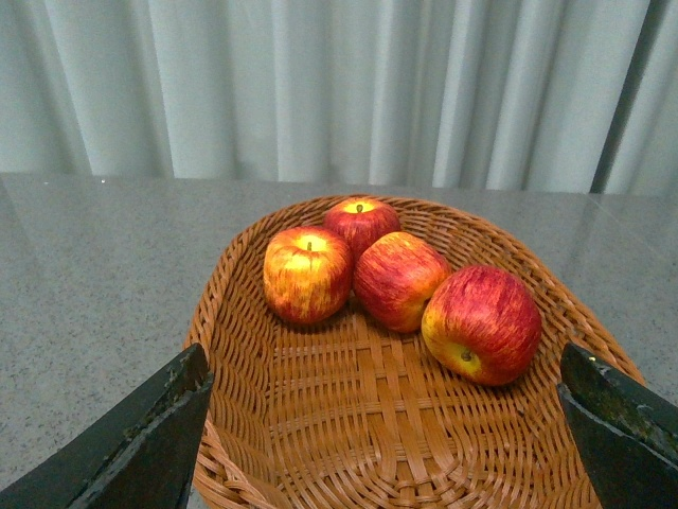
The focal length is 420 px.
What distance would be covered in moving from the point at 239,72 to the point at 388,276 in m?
0.476

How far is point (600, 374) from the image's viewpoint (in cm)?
8.5

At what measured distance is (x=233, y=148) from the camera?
0.672m

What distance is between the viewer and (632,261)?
0.458 m

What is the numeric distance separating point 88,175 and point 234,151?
24.7 centimetres

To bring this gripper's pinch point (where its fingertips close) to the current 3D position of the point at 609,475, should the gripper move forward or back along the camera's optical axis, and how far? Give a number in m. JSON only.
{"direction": "back", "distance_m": 0.020}

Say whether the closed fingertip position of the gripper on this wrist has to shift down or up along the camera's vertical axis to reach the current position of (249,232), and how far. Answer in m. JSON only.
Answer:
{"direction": "up", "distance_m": 0.045}

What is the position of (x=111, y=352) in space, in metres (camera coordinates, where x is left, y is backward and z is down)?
(0.172, -0.317, 0.069)

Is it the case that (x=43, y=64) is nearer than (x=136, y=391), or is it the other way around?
(x=136, y=391)

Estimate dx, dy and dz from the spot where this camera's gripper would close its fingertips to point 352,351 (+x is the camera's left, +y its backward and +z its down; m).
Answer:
(-0.001, -0.202, 0.044)

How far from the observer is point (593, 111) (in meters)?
0.586

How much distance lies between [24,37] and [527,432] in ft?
2.543

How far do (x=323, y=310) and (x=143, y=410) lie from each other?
232 mm

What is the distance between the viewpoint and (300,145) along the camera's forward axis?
632 millimetres

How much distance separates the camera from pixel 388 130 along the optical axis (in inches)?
24.41

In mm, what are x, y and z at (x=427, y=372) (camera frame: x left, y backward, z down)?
(-60, -284, 75)

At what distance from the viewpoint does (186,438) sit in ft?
0.280

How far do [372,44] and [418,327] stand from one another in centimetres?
43.6

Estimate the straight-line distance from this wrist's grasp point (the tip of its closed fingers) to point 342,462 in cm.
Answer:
15.0

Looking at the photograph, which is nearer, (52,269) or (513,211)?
(52,269)

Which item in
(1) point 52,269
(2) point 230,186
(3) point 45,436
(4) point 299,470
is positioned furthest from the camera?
(2) point 230,186

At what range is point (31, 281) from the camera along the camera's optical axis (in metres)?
0.400

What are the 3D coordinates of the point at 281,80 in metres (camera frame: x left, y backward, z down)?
(0.079, -0.574, -0.246)

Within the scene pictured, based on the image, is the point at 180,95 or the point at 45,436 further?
the point at 180,95

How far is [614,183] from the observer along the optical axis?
0.640 metres

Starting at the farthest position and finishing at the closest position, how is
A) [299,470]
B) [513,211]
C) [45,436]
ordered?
[513,211] > [45,436] > [299,470]
